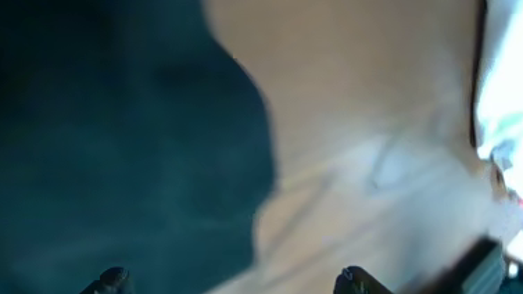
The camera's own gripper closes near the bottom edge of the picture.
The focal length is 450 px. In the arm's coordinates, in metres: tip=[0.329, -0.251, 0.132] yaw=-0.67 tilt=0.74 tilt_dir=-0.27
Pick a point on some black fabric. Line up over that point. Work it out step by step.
Black fabric: at (31, 132)
Where the gripper would land: (95, 201)
Offset right in the picture ≈ -0.018 m
Offset up in the picture ≈ 0.026 m
Picture right, in the arm's axes = (cos(yaw), sin(yaw)) = (cos(-0.67), sin(-0.67)) = (0.784, -0.621)
Picture up, in the arm's axes = (-sin(yaw), cos(yaw)) = (0.621, 0.784)
Move = offset right * picture right + offset up * picture up = -0.018 * (0.784, -0.621) + 0.026 * (0.621, 0.784) = (0.002, 0.032) m
Target = tip + move = (0.329, -0.251) + (0.002, 0.032) = (0.331, -0.219) m
Distance to move = sqrt(0.002^2 + 0.032^2) = 0.032 m
Lined up before the move (within 0.02 m)? 0.032 >= 0.02, so no
